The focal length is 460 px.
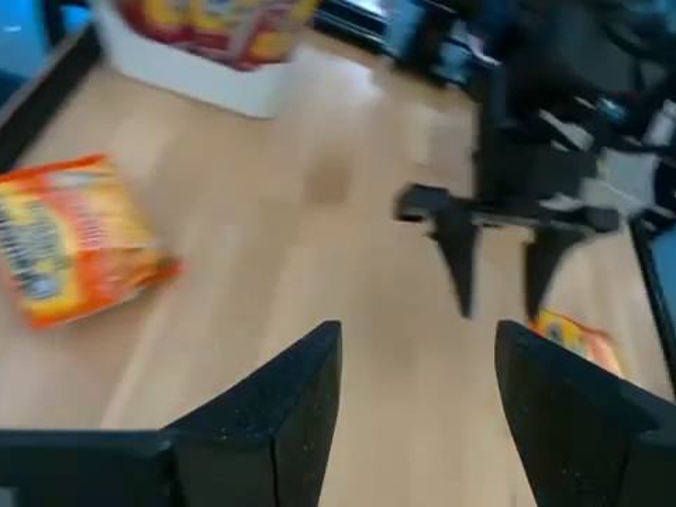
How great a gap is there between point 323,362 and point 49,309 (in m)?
0.323

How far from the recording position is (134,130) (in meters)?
0.475

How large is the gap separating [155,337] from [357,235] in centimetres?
21.8

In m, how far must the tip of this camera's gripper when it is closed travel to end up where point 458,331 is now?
0.373

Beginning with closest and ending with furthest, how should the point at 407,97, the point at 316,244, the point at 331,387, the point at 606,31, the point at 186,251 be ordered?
the point at 331,387, the point at 606,31, the point at 186,251, the point at 316,244, the point at 407,97

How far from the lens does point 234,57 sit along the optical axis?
462mm

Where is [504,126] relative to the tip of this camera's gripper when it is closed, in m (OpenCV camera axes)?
(0.112, -0.120, 0.239)

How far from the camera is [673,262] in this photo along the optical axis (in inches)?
81.82

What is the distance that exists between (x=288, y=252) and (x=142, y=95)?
0.236 metres

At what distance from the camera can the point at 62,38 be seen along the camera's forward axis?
49.3cm

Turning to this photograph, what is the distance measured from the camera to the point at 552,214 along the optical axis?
34.4 cm

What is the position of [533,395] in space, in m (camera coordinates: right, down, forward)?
(0.036, 0.026, 0.081)

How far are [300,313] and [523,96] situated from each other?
25.9cm

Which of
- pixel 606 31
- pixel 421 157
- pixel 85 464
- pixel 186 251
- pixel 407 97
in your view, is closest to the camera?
pixel 85 464

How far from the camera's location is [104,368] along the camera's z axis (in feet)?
1.151

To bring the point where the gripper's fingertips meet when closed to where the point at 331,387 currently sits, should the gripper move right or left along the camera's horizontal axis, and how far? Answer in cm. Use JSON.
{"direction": "left", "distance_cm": 2.0}

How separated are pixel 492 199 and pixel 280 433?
32.3 cm

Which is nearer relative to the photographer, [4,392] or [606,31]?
[606,31]

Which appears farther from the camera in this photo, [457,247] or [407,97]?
[407,97]

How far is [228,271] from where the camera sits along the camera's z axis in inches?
16.63

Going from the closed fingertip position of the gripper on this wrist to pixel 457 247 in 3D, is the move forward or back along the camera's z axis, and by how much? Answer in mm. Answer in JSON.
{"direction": "forward", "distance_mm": 250}

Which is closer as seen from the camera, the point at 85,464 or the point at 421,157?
the point at 85,464

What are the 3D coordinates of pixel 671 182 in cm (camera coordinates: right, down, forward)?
(59.0, -12.6, 75.8)

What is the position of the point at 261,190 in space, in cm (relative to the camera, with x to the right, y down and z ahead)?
(-7.8, -6.5, 48.2)

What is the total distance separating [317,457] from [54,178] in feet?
1.274

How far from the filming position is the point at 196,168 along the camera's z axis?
47.3 cm

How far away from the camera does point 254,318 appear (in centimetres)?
40.5
